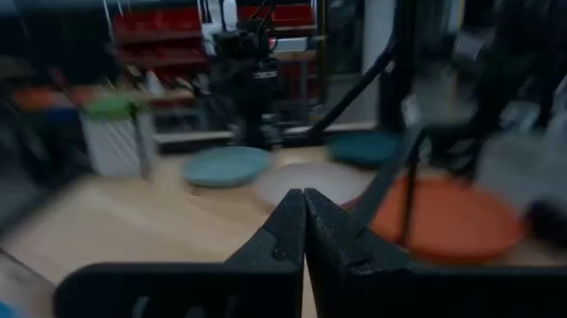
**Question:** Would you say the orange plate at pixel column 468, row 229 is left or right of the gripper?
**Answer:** right

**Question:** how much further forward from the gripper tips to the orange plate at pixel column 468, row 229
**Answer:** 255 millimeters

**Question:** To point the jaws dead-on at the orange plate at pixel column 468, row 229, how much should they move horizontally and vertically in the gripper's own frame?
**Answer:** right 239 millimeters and down 181 millimeters

